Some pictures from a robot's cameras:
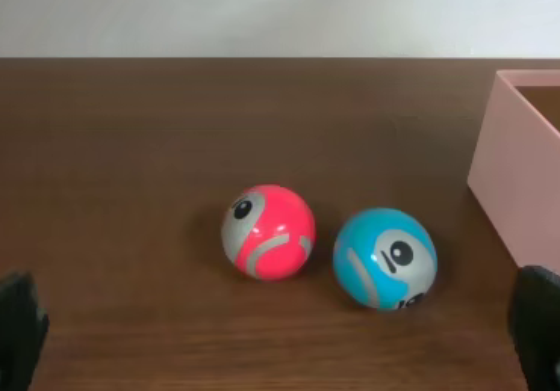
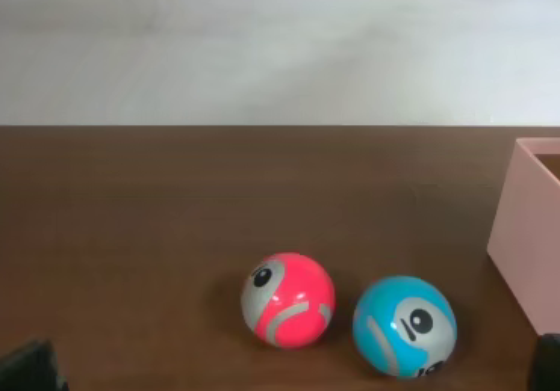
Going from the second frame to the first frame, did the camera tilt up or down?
down

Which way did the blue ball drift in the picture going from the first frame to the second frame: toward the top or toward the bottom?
toward the bottom

